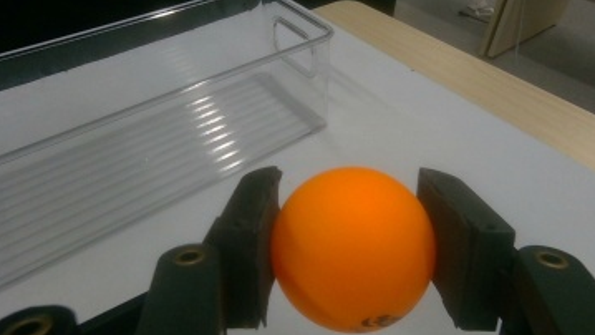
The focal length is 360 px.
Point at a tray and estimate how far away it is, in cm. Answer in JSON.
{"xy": [120, 113], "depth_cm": 16.8}
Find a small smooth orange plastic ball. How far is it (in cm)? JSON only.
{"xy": [352, 237], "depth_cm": 6.5}
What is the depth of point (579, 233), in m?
0.207
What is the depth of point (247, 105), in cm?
21.7
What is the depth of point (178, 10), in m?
0.249
